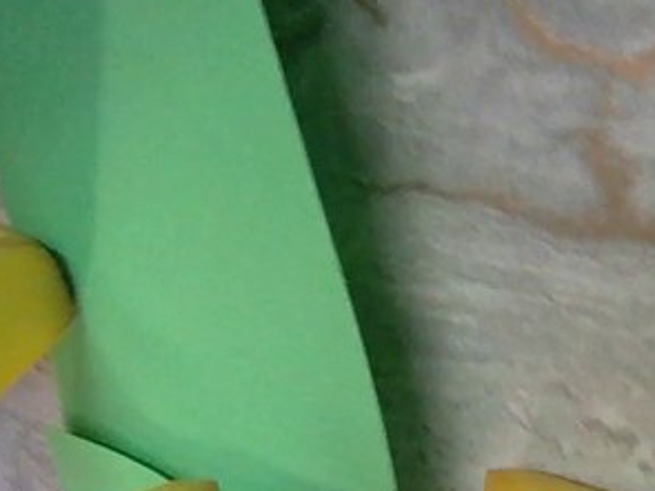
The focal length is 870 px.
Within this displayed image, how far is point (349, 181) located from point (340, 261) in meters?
0.011

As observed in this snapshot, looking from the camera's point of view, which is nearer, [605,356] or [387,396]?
[605,356]

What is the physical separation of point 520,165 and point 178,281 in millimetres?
57

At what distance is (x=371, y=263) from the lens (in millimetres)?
98

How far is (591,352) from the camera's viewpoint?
0.082 m

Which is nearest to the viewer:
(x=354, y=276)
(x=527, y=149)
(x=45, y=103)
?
(x=527, y=149)

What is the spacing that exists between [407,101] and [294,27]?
1.7 centimetres

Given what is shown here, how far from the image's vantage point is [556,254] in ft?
0.264

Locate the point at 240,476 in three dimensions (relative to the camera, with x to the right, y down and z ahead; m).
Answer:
(-0.012, 0.033, 0.125)

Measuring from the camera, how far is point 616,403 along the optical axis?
82 mm

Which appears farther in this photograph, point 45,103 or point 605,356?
point 45,103

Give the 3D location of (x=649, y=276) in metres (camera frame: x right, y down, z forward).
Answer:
(0.028, 0.003, 0.075)

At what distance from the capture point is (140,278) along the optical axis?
0.422 feet

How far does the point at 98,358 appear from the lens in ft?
0.489

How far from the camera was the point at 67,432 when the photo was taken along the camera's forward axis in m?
0.169

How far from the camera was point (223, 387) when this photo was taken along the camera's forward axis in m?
0.122

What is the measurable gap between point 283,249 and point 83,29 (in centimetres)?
4.3

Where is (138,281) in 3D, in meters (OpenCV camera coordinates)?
(-0.028, 0.005, 0.130)

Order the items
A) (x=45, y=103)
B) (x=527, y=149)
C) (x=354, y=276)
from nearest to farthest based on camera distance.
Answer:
(x=527, y=149) → (x=354, y=276) → (x=45, y=103)

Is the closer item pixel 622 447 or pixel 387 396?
pixel 622 447

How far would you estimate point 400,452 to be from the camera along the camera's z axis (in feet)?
0.348

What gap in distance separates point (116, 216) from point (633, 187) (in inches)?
3.11

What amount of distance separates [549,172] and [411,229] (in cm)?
1.9
